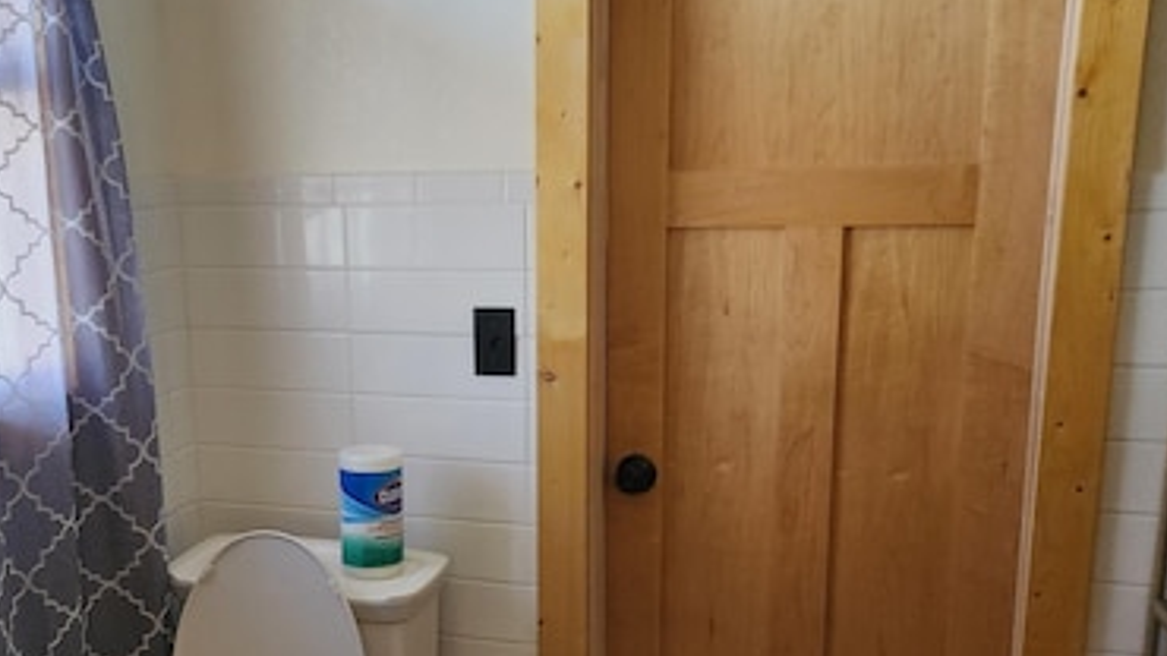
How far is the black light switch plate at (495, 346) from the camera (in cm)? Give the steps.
Opposite edges: (494, 306), (496, 377)
Real span ~ 12.2 cm
Span in the image = sqrt((496 - 494)**2 + (377 - 306)**2) = 71 px
Focal length ~ 1280 px
Depth = focal length * real span / span in the image = 1280 * 12.2 / 71 = 219.9 cm
